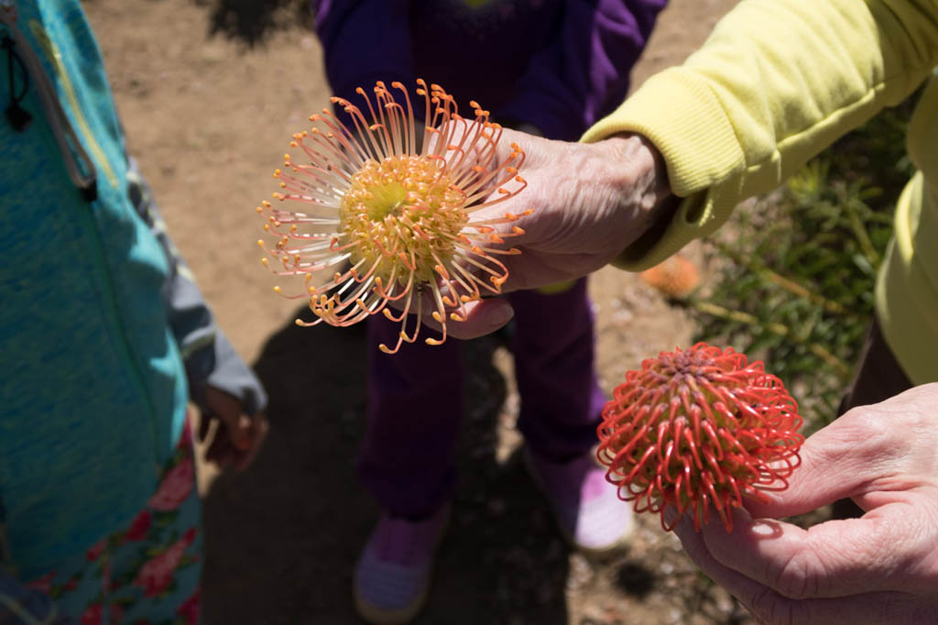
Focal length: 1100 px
estimated 3D distance, the pink shoe at (397,568) to the purple sweatpants at (439,400) (centimetres) ... 18
the purple sweatpants observed depth (centimetres) ... 89
sensor-to-pink shoe at (397,568) distance (centimetres) ... 98
camera range to the gray sleeve at (196,318) (centimetres) ... 81
the spot at (597,57) or the spot at (839,450) in front ... spot at (839,450)
